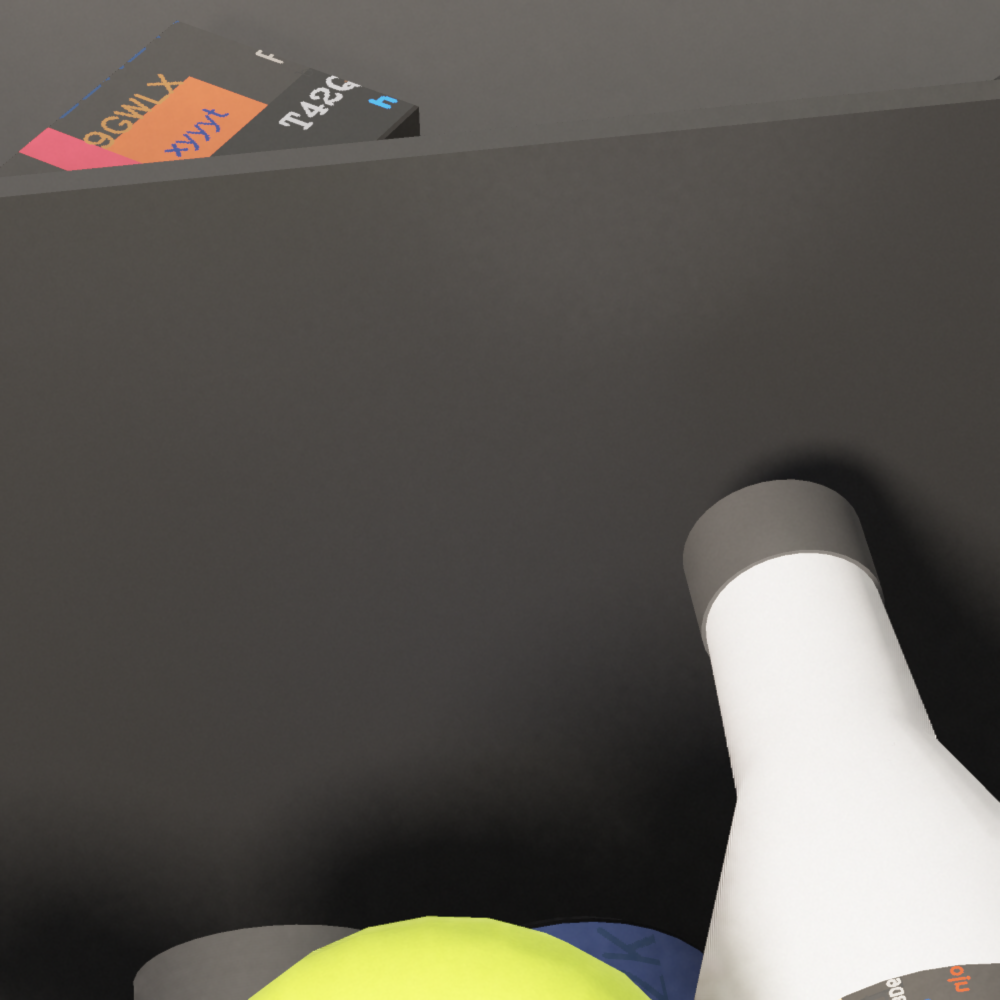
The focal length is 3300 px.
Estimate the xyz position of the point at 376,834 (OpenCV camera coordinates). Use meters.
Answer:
(-0.023, 0.062, 0.614)

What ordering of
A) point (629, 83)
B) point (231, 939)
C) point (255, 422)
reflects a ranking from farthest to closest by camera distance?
1. point (629, 83)
2. point (255, 422)
3. point (231, 939)

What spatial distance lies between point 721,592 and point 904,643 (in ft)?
0.28

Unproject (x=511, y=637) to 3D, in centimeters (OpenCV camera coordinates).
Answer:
(0.2, 2.4, 58.5)

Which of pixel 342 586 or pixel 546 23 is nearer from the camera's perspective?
pixel 342 586

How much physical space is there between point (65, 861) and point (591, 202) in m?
0.17

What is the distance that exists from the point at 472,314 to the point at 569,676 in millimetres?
87

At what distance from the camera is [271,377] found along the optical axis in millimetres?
537

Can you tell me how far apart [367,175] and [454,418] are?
0.05m

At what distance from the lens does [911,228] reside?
1.754 feet

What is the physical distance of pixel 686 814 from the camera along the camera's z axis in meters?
0.62

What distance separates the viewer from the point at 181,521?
0.56 metres

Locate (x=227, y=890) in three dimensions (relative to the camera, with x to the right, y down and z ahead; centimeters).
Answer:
(-5.1, 7.3, 61.9)

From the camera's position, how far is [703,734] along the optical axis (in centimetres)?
60.8

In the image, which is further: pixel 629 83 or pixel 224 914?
pixel 629 83

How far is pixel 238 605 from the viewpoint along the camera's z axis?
1.871 ft

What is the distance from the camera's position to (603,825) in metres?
0.62

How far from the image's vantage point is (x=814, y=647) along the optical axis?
0.51 m

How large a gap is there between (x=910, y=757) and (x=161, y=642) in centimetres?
15.2

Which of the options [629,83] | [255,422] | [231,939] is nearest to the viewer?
[231,939]

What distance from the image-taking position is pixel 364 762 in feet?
1.97

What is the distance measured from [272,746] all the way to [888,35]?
39.5 cm
